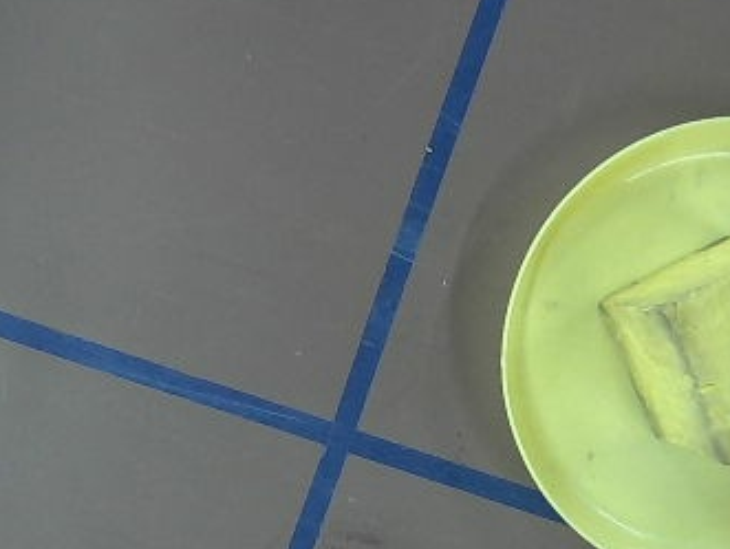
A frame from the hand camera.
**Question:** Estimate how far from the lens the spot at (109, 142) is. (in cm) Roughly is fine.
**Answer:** Approx. 40 cm

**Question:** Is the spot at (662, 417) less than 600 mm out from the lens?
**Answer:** Yes

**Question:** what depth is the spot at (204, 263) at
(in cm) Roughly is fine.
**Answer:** Approx. 40 cm

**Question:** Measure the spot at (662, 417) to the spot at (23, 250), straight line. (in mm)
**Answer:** Approx. 259 mm

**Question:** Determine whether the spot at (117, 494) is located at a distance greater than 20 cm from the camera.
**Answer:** Yes

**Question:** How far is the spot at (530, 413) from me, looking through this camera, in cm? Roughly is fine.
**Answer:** Approx. 41 cm

